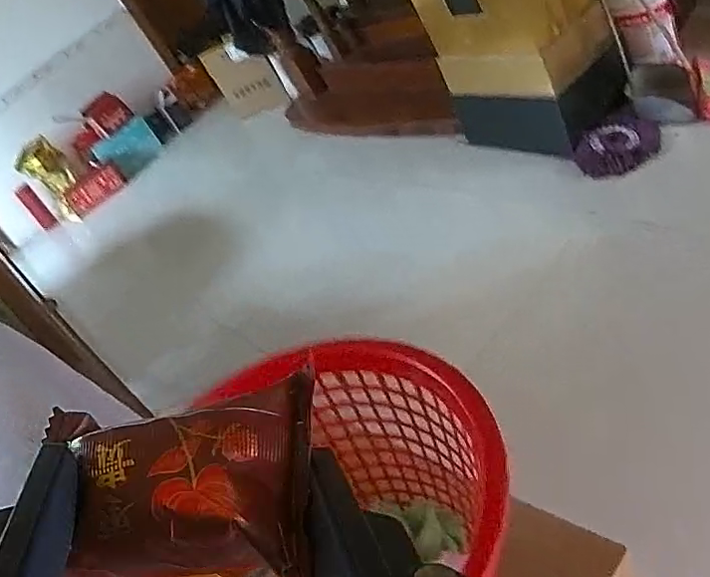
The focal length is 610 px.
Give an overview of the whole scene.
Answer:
A gripper holds a dark red packet above a red plastic basket in a room with a pale, shiny floor. Boxes and bags are gathered along the wall at the upper left. A gold and black box and a purple round object sit at the upper right.
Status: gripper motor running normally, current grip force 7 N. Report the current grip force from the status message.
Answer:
The current grip force is 7 N.
What's the length of the vector from the dark red wrapper near <194, 500> to point <82, 283>? Use a full sentence.
Answer:
Going straight from the dark red wrapper near <194, 500> to point <82, 283> covers 3.22 m.
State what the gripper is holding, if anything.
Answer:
The gripper is holding a shiny dark red packet with orange and yellow printing.
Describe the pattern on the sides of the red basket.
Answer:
A lattice of diamond-shaped holes
